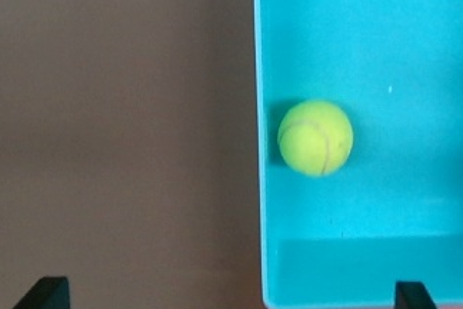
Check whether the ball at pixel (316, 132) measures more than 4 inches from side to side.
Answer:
Nope
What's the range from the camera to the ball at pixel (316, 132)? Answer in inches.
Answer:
17.8 inches
